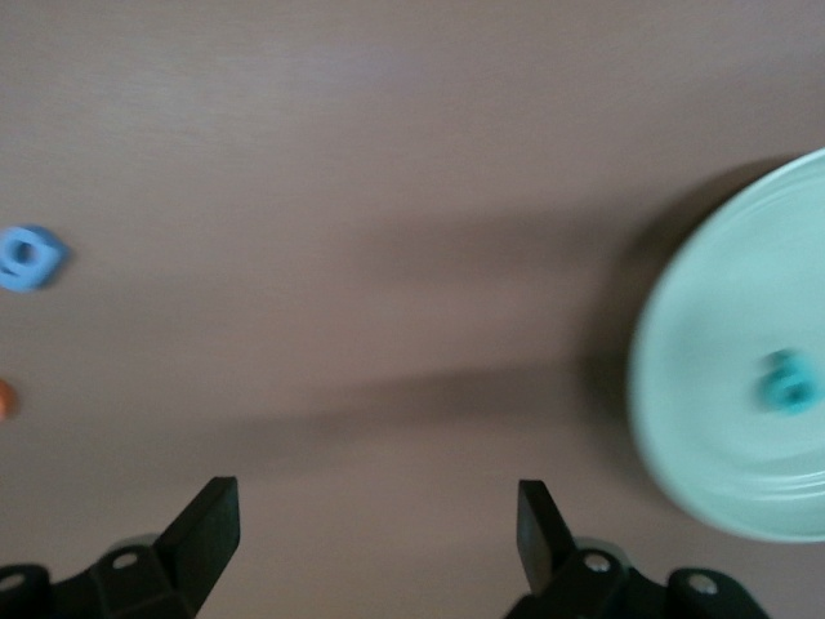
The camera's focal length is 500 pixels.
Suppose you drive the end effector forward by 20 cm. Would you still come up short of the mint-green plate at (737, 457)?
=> no
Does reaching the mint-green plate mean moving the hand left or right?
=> Easy: right.
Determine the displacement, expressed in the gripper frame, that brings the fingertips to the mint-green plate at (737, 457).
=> Move 18.2 cm right, 2.8 cm down and 9.3 cm forward.
